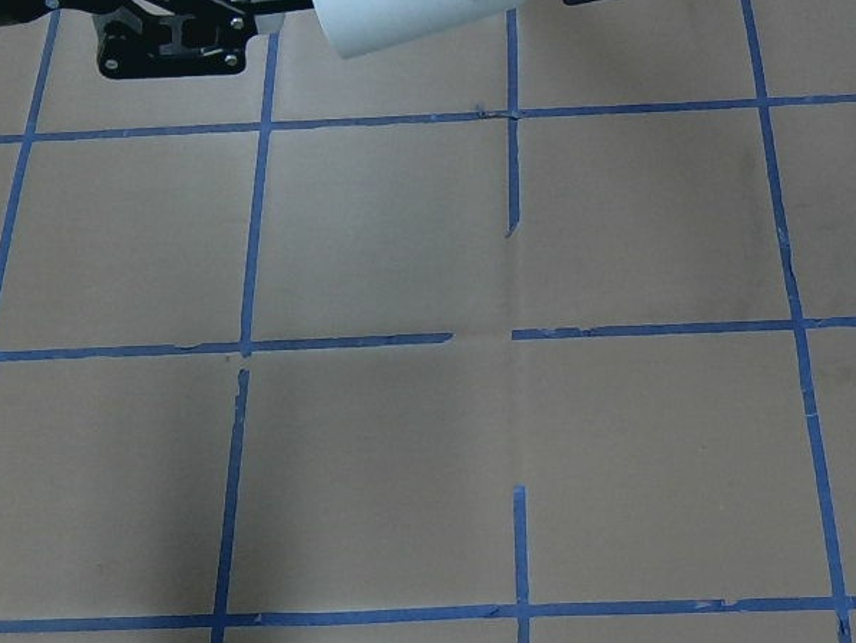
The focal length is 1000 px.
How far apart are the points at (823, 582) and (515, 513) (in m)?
0.25
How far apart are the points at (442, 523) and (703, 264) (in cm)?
32.9
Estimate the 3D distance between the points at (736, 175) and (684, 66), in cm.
13.4
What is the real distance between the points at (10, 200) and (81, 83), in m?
0.15
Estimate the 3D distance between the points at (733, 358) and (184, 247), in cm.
51.6
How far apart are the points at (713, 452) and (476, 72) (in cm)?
44.8
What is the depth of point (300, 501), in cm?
83.2
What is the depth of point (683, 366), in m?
0.86
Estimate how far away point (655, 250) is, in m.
0.91
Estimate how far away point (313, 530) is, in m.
0.82
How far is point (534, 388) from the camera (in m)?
0.86
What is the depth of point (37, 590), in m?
0.81
